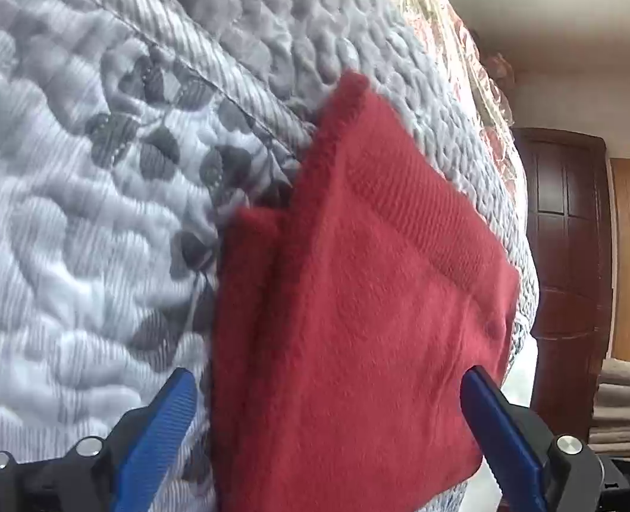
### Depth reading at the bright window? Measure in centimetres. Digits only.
bright window not found

### What's the range from the camera to the dark wooden door? Measure in centimetres. Digits only.
130.0

### What is the distance between the camera and the surface at x=139, y=297? Measure in centimetres. Digits only.
11.5

### What depth would a depth sensor at the camera report for the surface at x=90, y=374? Measure in centimetres. Digits only.
9.8

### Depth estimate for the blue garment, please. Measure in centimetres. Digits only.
can't see any blue garment

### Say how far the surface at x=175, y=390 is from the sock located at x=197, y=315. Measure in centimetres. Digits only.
no sock in view

### Find a dark red knitted garment. Give the pixel, then the depth in centimetres.
x=359, y=329, 20.2 cm

